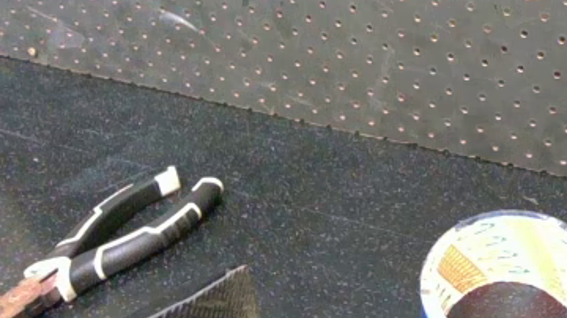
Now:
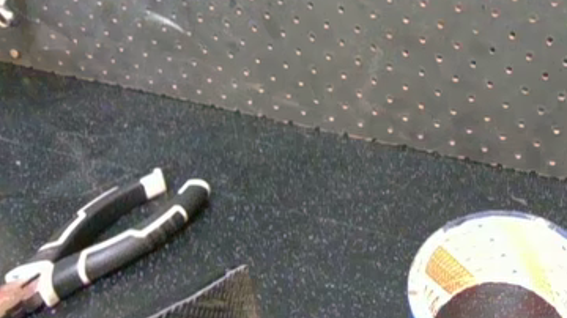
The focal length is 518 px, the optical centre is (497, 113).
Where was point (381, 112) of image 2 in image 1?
[393, 111]
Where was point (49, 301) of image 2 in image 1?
[67, 296]
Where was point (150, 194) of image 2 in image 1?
[164, 191]
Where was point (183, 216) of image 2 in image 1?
[197, 213]
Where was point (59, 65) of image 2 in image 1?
[75, 63]
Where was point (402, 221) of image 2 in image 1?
[413, 219]
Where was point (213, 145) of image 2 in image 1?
[226, 143]
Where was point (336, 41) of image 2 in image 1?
[348, 40]
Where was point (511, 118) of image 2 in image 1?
[522, 117]
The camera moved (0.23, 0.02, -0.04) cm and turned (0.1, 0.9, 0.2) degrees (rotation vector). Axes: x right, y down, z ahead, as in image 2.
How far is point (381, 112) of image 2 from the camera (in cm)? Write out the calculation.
In image 1: (393, 111)
Lens distortion: small
Corrected for the turn = (393, 111) rotated by (-0.1, -0.9, -0.2) degrees = (385, 112)
Shift in x = 385 - 381 = 4 px, too small to triangulate
Depth by eye ~ 40.2 cm
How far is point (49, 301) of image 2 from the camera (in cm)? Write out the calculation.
In image 1: (67, 296)
Lens distortion: small
Corrected for the turn = (67, 296) rotated by (-0.1, -0.9, -0.2) degrees = (53, 301)
Shift in x = 53 - 49 = 4 px, too small to triangulate
Depth by eye ~ 26.9 cm
